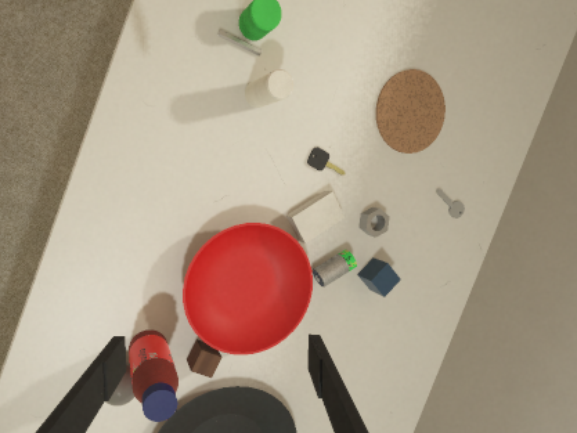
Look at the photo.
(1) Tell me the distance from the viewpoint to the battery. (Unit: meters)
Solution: 0.515
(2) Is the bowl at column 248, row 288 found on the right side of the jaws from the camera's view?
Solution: Yes.
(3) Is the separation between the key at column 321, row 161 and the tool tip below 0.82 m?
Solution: Yes.
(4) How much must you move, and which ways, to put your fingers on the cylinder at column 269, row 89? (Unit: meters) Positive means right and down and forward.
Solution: [+0.036, -0.154, +0.256]
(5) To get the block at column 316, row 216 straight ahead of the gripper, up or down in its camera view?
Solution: up
